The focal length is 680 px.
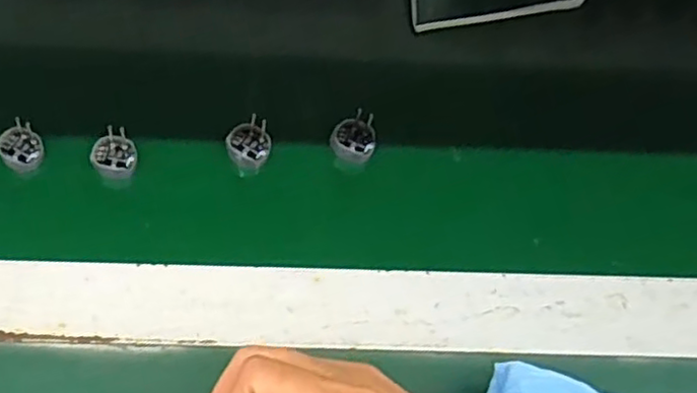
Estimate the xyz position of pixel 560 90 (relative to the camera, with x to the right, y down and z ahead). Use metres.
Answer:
(0.247, -0.127, 0.870)

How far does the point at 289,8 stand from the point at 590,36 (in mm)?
361

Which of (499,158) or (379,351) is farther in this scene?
(499,158)

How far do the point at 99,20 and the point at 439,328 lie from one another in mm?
459

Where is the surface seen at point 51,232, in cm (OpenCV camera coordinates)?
(-20.3, 2.4, 43.7)

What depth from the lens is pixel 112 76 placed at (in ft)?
2.212

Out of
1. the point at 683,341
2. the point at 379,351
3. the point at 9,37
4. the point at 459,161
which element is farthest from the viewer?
the point at 9,37

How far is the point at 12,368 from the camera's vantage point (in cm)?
34.4

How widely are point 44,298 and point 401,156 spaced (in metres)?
0.251

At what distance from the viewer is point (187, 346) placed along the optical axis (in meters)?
0.373

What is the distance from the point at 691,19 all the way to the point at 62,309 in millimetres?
713

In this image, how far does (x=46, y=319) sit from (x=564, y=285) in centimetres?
30.5

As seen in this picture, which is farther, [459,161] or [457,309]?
[459,161]

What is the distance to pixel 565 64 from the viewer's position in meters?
0.846

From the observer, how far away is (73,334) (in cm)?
36.4

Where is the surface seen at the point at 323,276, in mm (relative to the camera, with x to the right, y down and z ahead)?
(-17, 48, 408)

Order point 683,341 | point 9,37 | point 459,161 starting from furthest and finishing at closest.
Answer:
point 9,37 > point 459,161 > point 683,341

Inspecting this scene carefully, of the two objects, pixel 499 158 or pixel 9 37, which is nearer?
pixel 499 158

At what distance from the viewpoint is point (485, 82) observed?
0.855m

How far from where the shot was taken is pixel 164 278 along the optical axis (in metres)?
0.388

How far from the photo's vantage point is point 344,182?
1.574 ft

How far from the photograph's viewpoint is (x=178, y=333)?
1.228ft

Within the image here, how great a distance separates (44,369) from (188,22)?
411 mm
